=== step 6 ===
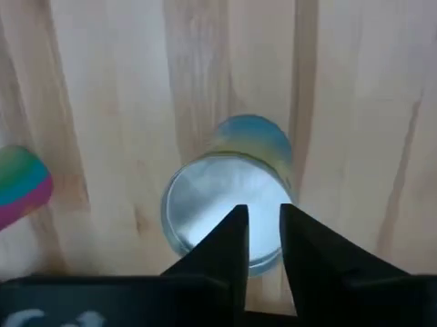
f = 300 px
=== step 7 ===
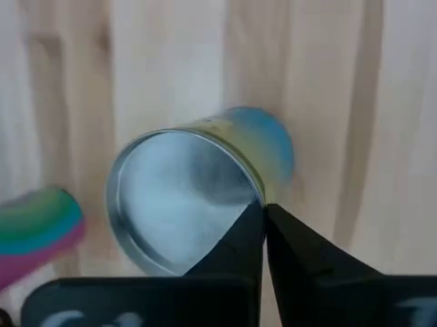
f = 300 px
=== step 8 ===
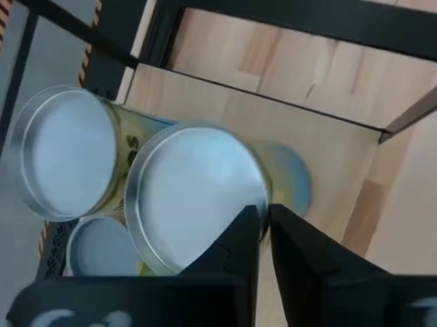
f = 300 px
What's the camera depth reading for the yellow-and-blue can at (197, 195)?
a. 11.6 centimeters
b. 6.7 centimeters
a
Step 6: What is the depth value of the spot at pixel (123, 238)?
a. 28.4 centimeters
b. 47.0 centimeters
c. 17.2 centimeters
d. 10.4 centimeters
a
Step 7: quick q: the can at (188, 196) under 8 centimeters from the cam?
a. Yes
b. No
b
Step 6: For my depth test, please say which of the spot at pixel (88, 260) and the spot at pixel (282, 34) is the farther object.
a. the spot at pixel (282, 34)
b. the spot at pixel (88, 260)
b
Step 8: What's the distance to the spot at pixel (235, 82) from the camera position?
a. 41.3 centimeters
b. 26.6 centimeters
b
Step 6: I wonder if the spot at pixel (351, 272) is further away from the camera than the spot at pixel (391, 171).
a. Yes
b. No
b
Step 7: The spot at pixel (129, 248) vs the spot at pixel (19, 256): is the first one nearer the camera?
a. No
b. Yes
b
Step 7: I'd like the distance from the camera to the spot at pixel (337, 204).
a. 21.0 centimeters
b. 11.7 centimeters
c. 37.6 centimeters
a
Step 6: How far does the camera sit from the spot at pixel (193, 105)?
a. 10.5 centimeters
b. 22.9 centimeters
b
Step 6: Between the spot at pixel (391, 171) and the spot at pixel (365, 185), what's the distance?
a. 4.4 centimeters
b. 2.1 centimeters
b
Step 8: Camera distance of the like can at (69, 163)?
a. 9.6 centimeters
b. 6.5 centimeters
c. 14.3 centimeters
c
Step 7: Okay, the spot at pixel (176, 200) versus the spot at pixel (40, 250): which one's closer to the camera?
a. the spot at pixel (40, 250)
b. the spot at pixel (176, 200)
b
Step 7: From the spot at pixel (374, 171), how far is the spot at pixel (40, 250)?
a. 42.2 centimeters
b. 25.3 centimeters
b
